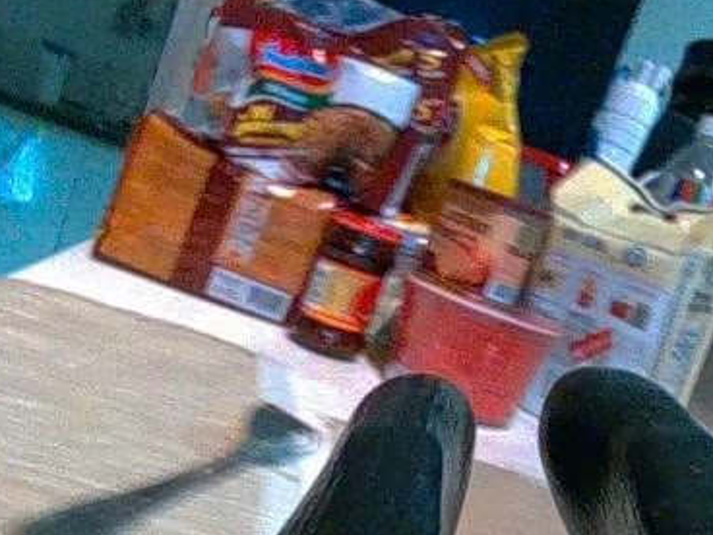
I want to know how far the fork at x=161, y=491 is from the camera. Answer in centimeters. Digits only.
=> 29.0
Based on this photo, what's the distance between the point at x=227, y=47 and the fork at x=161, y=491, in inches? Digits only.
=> 16.3
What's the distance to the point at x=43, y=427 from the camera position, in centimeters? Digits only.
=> 31.2
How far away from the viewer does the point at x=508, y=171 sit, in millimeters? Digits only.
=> 644
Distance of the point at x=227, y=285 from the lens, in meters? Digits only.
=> 0.622
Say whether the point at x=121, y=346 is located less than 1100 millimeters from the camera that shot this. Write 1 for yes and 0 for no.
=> 1
